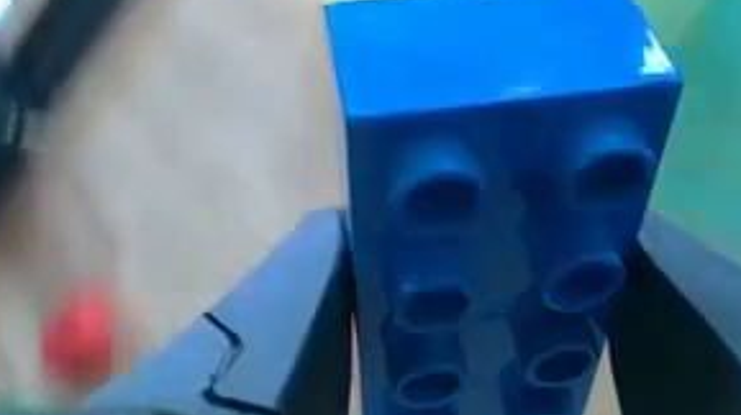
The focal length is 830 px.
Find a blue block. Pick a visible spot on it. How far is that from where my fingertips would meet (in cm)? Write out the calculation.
Where the fingertips would meet: at (474, 241), depth ~ 10.9 cm
Blue block: at (506, 80), depth ~ 7.3 cm
Ahead = object depth - fingertip depth = 7.3 - 10.9 = -3.6 cm
Right of the fingertips ~ -0.1 cm
Down from the fingertips ~ -2.0 cm
Straight-line distance = sqrt(ahead**2 + right**2 + down**2) = sqrt((-3.6)**2 + (-0.1)**2 + (-2.0)**2) = 4.1 cm
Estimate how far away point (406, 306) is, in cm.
8.4
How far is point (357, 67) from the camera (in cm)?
7.5
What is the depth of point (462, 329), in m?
0.091
